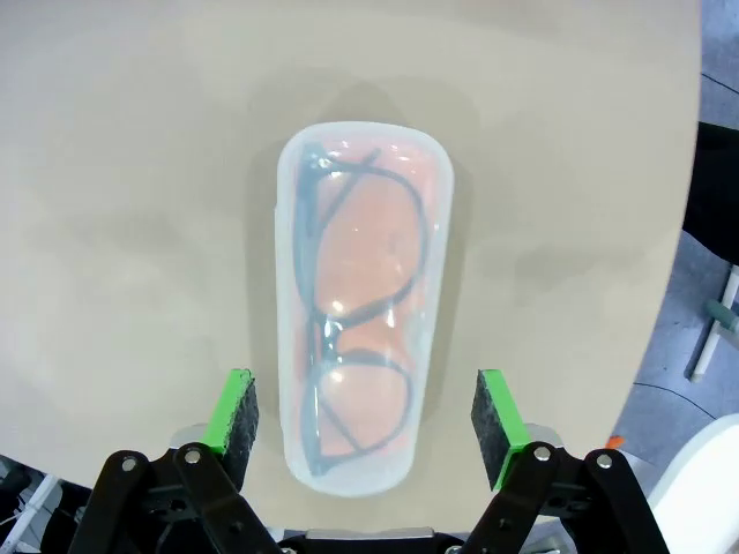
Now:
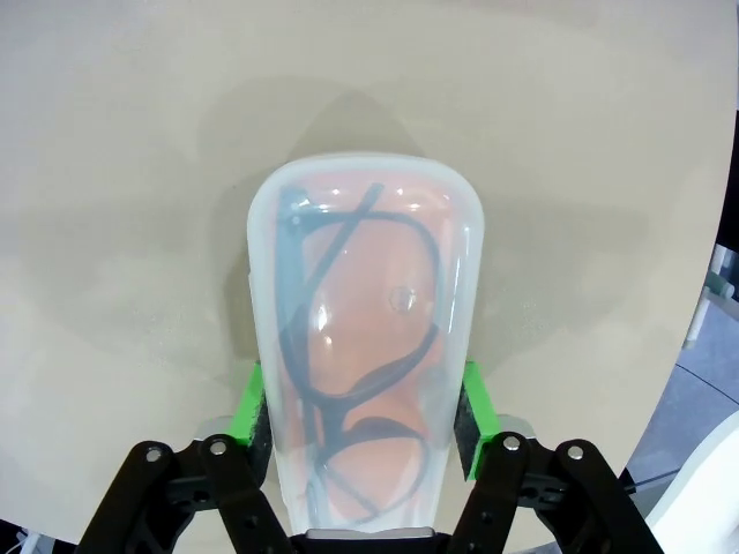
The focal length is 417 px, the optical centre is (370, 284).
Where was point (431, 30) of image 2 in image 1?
[428, 38]
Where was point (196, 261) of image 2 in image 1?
[230, 209]
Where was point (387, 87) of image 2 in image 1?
[392, 80]
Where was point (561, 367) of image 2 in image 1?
[537, 335]
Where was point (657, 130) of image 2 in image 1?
[624, 127]
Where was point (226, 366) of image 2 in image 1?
[244, 303]
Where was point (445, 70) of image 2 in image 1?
[438, 70]
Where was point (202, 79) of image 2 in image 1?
[250, 65]
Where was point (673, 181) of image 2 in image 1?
[641, 173]
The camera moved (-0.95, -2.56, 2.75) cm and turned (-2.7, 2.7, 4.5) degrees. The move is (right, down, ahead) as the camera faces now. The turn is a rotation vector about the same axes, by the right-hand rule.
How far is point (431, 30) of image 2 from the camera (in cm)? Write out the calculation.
Same point in image 1: (428, 38)
Lens distortion: too large to triangulate
Estimated depth ≈ 10.5 cm
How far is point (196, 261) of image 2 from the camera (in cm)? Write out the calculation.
Same point in image 1: (230, 209)
Lens distortion: too large to triangulate
Estimated depth ≈ 12.8 cm
